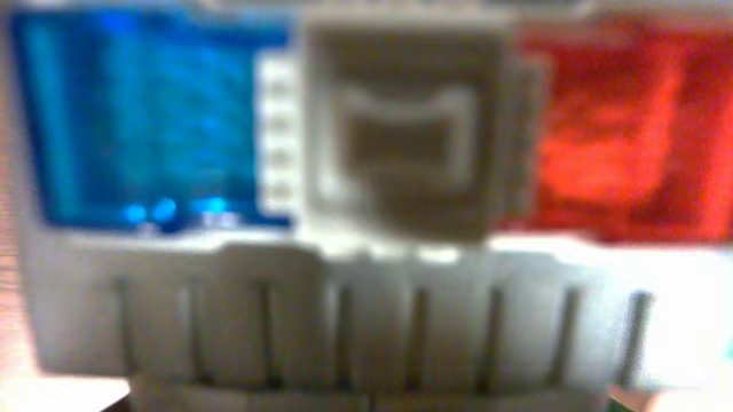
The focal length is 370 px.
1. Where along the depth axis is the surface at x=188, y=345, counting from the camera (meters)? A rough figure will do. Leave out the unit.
0.06
